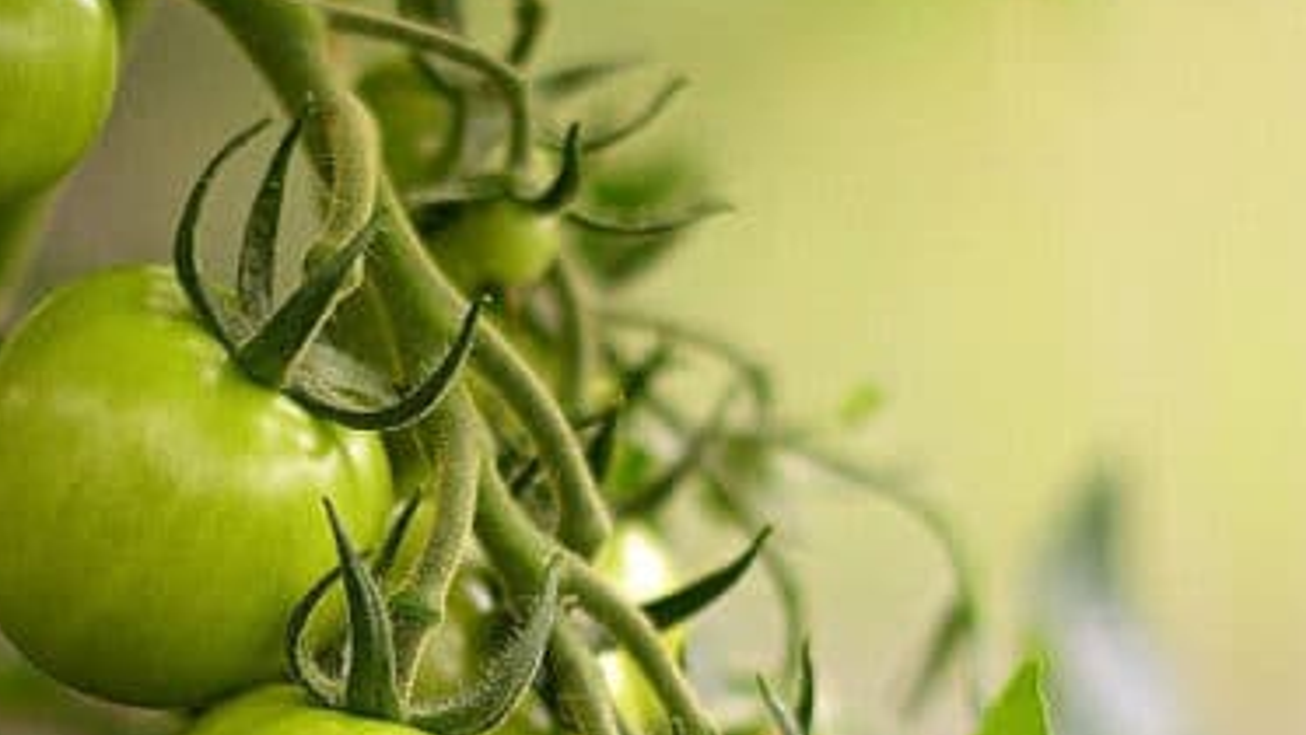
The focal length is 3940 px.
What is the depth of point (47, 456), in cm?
34.7
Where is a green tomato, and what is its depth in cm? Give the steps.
Position in the image: (148, 498)
Edge pixels: (33, 313), (267, 680)
Span in the image = sqrt((267 - 33)^2 + (680 - 313)^2) = 435 px
Real span ≈ 3.8 cm
Distance = focal length * real span / span in the image = 3940 * 3.8 / 435 = 34.4 cm
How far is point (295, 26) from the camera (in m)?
0.38
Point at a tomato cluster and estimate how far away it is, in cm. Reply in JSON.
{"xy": [232, 624], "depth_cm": 34.8}
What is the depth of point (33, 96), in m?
0.36
